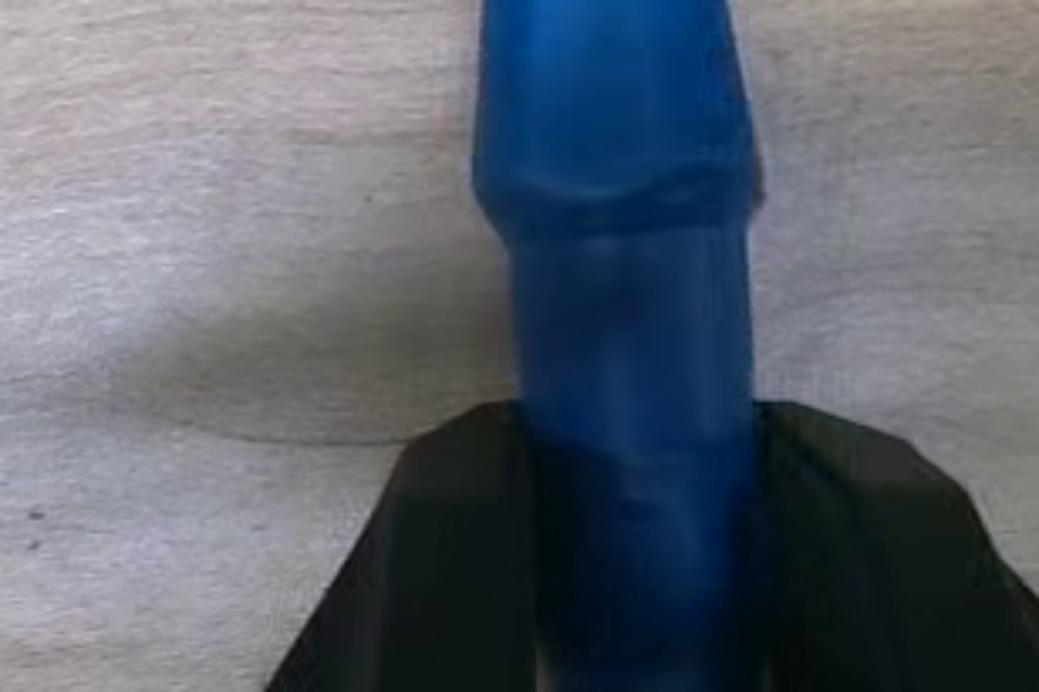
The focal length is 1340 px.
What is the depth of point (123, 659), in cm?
10.9
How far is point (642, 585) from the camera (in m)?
0.09
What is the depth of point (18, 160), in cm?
11.0
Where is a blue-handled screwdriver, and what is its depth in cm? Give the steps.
Location: (622, 281)
Endpoints: (522, 407), (751, 395)
Span in pixels = √((751 − 522)² + (407 − 395)²) = 229 px
True span ≈ 1.5 cm
Distance from the camera = focal length × true span ÷ span in pixels = 1340 × 1.5 ÷ 229 = 8.8 cm
